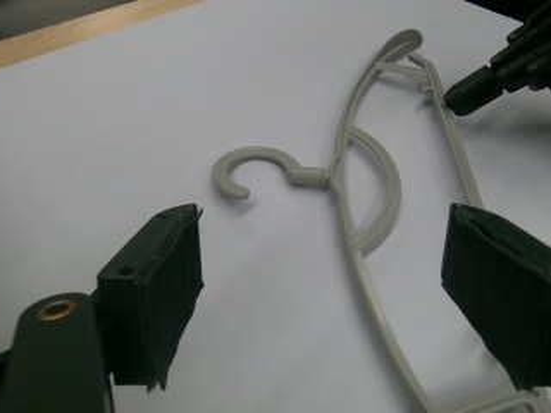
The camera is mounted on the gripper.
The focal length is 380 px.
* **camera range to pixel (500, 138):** 319 mm
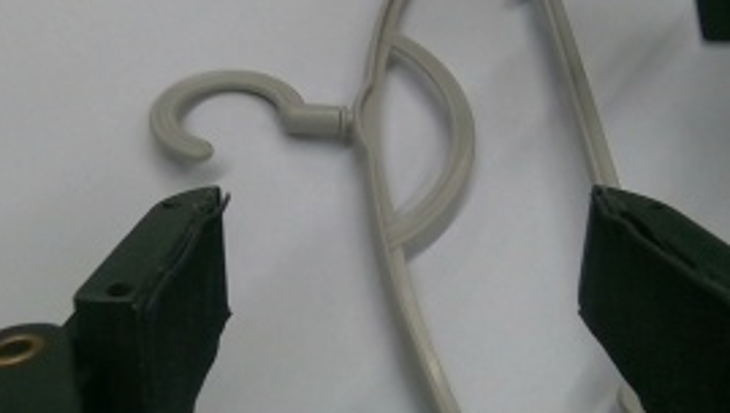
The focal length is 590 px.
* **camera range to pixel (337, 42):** 288 mm
